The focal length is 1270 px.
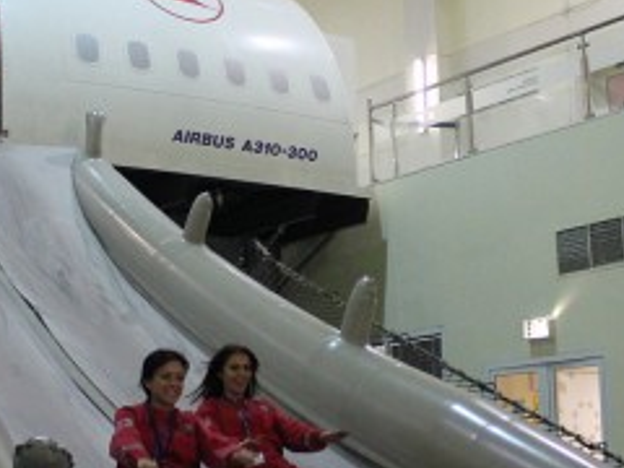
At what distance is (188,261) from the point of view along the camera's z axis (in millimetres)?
6886

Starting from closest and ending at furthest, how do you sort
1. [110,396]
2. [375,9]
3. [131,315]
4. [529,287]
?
1. [110,396]
2. [131,315]
3. [529,287]
4. [375,9]

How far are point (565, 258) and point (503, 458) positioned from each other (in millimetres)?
4792

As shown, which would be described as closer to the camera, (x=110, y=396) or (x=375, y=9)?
(x=110, y=396)

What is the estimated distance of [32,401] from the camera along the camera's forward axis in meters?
5.38

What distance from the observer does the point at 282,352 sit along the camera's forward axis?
590 cm

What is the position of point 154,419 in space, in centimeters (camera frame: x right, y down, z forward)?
(-54, 64, 436)

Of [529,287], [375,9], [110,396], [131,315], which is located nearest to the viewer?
[110,396]

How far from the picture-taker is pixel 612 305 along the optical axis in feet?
29.8

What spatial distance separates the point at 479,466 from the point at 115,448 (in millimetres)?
1611

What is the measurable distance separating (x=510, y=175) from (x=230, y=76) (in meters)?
2.43

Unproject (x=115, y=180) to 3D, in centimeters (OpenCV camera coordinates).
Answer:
(-123, -33, 797)

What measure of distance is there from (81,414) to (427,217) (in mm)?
5805

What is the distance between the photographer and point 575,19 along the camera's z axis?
13836mm

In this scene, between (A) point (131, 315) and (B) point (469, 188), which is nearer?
(A) point (131, 315)

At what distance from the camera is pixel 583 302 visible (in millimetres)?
9287

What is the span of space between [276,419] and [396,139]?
753 cm

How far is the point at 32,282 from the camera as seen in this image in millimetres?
6810

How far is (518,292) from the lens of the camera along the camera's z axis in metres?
9.83

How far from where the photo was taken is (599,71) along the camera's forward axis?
10.5 metres

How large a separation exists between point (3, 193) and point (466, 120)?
15.9ft

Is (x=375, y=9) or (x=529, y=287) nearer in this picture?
(x=529, y=287)

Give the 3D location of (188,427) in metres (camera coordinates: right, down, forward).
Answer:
(-0.43, 0.67, 4.36)
